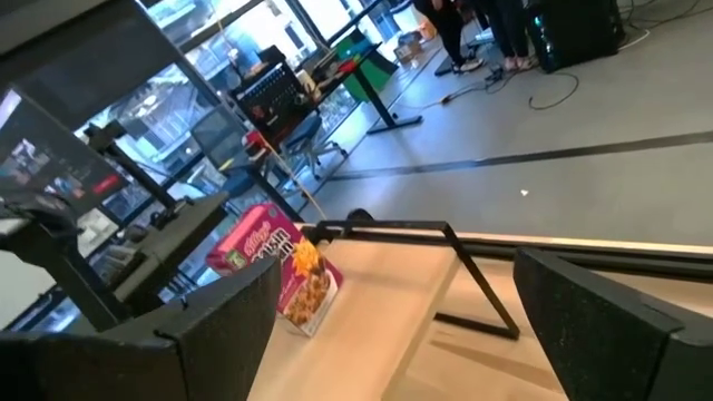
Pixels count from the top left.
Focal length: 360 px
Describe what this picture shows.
A tilted view between two dark gripper jaws shows a pink cereal box on a light wooden surface beside a black metal frame, with desks, monitors and large windows in the room behind.
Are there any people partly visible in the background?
Yes, their legs are visible.
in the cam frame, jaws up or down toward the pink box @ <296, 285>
Down
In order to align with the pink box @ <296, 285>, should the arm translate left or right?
Left
